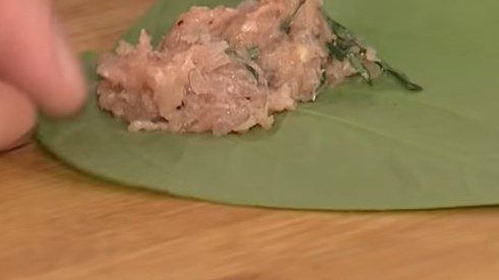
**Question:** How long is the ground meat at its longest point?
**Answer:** 4.3 centimeters

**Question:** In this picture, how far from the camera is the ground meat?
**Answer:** 37.1 centimeters

